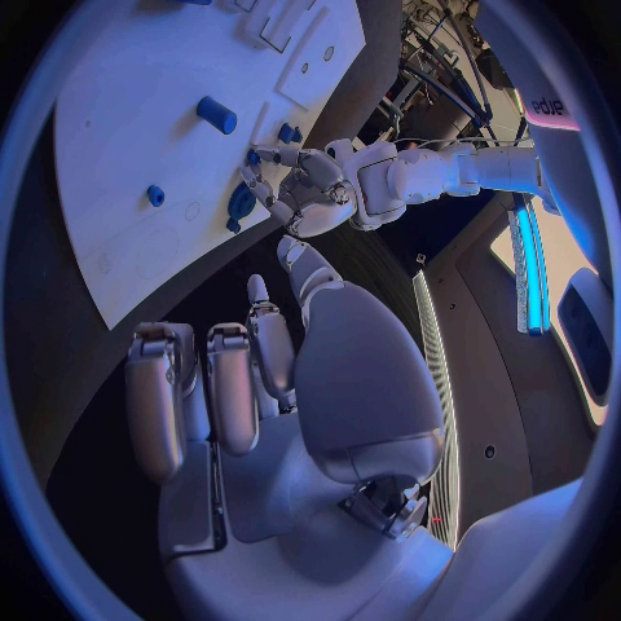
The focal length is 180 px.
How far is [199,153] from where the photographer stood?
0.134m

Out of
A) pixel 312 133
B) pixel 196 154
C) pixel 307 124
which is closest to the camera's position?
pixel 196 154

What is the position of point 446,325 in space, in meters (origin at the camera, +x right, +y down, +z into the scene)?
(1.827, 0.163, 1.809)

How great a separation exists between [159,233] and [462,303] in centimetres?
269.6

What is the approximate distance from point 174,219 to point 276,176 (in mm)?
224

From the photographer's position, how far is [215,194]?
0.661ft

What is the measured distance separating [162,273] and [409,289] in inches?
111.44

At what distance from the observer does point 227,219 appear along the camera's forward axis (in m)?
0.268

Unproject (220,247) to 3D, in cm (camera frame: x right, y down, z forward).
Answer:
(-17.0, -9.9, 31.5)

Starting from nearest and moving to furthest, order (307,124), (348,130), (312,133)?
(307,124), (312,133), (348,130)

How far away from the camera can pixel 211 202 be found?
204 mm

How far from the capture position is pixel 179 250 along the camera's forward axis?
201 millimetres

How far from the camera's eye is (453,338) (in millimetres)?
1653

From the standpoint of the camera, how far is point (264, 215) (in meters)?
0.409

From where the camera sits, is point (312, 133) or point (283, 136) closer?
point (283, 136)

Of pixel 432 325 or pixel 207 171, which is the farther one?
pixel 432 325

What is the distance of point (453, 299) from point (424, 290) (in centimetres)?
55.7

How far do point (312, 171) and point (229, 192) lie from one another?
129 millimetres

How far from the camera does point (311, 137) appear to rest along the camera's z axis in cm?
32.9

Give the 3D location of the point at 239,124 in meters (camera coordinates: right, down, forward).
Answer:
(-0.076, -0.171, 0.148)

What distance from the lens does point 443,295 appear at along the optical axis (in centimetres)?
205.8

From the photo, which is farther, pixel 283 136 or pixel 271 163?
pixel 271 163

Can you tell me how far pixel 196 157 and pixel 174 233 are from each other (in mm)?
83
